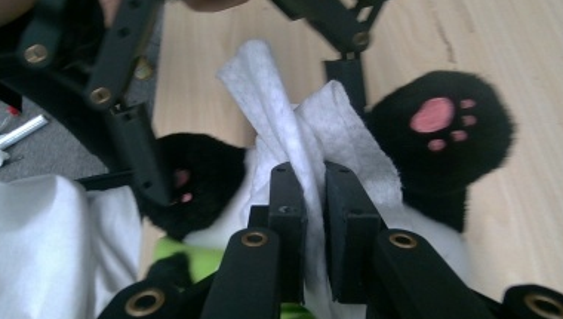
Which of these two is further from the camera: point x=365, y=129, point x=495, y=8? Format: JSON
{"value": "point x=495, y=8"}
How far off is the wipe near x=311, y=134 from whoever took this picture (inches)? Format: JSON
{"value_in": 4.3}
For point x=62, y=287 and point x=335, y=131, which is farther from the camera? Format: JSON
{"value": "point x=62, y=287"}
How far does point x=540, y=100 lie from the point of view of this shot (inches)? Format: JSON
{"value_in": 9.5}
